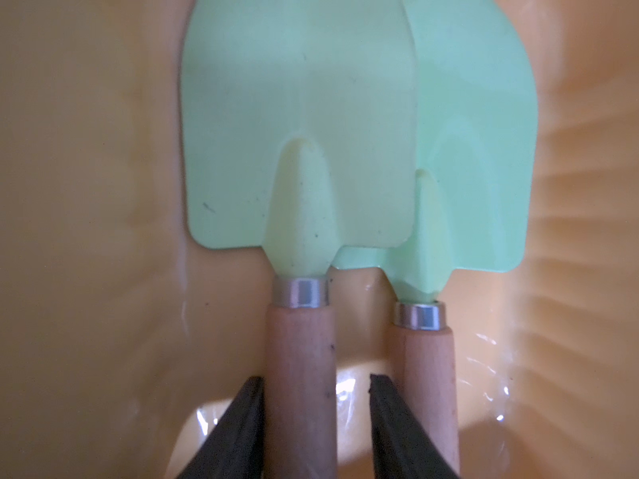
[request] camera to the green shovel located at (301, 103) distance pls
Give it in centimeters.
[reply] About 8.6 cm
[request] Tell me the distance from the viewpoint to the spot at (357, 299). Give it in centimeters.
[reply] About 10.2 cm
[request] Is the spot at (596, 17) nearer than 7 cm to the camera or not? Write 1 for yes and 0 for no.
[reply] 0
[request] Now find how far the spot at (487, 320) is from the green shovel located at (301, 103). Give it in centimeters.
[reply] About 11.1 cm
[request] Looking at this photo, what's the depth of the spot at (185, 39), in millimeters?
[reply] About 77 mm
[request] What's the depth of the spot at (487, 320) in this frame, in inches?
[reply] About 4.6 in
